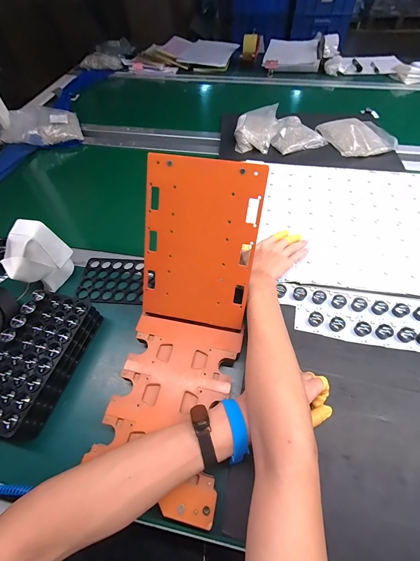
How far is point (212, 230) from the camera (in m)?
0.362
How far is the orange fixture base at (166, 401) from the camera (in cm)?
35.1
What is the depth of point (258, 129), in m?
0.715
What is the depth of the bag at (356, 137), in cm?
72.8
